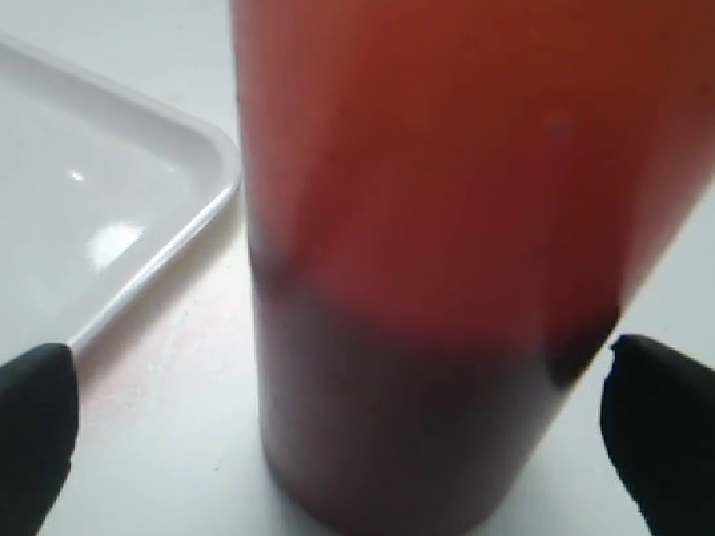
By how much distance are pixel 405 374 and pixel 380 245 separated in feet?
0.086

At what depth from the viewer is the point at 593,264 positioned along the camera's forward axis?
7.6 centimetres

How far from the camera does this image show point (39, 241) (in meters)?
0.201

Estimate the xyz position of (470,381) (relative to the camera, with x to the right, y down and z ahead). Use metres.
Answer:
(0.016, 0.016, 0.093)

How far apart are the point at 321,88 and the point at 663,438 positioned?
70 millimetres

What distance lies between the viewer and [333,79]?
63 mm

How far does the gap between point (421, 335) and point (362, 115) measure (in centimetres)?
3.3

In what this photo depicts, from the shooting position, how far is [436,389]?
0.313 feet

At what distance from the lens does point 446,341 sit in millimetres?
86

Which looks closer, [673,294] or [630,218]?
[630,218]

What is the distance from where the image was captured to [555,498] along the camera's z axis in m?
0.166

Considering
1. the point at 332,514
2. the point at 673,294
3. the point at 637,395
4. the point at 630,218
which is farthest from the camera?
the point at 673,294

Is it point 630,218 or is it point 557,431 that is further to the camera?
point 557,431

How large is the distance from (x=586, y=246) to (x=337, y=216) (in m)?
0.028

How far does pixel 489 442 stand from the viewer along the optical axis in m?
0.112

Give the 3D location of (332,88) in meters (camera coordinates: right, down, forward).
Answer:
(-0.002, -0.018, 0.064)

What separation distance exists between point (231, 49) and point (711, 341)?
20.8 centimetres

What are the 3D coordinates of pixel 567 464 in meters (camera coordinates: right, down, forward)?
(0.053, 0.049, 0.171)

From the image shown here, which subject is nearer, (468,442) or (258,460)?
(468,442)

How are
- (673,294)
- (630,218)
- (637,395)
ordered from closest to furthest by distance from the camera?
1. (630,218)
2. (637,395)
3. (673,294)

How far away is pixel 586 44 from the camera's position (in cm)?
5.2

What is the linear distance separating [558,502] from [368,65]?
5.43 inches

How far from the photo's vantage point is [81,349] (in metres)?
0.178
